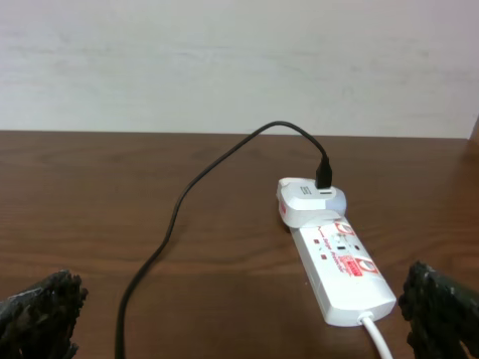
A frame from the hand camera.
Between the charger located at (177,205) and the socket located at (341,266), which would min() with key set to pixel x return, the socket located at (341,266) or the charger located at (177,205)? the charger
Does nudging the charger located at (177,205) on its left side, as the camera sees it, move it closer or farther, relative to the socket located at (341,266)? closer
